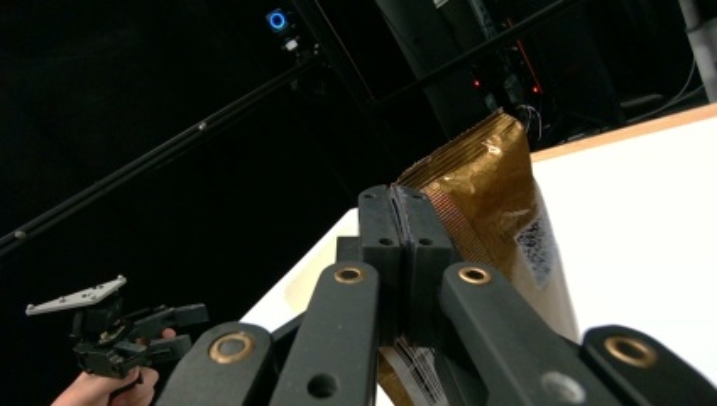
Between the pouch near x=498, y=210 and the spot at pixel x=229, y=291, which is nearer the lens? pouch near x=498, y=210
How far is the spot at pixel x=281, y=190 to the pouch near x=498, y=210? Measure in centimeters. 138.5
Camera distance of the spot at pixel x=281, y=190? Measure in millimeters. 1474
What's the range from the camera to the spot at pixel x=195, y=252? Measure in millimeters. 1254
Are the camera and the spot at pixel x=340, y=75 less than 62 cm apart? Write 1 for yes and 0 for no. 0
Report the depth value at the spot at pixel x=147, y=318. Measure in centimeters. 45.8
